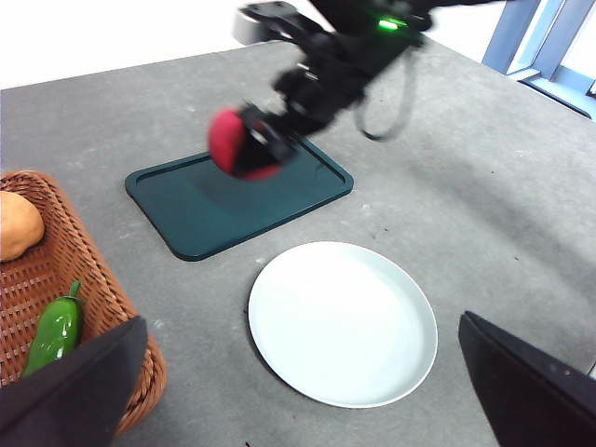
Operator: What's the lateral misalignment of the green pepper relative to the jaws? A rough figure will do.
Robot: left: 20 cm
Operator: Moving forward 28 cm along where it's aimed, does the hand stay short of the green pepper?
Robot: no
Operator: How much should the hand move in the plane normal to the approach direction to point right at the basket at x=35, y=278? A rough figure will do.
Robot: left: 26 cm, down: 12 cm
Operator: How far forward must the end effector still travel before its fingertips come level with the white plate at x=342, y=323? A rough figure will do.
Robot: roughly 26 cm
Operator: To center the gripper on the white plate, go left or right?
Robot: right
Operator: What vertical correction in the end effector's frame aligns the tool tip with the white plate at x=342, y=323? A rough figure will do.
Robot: down: 17 cm
